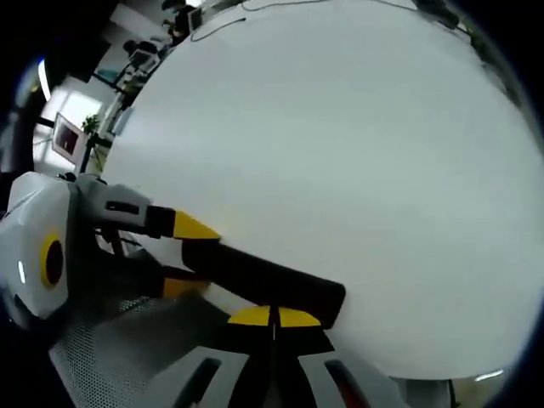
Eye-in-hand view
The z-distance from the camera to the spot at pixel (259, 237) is 5.8 inches.
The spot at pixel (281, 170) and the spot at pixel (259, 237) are 2.3 inches apart.
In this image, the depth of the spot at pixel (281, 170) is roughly 5.9 inches.
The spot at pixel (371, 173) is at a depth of 4.7 inches.
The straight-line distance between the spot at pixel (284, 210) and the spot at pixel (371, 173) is 3.0 inches.
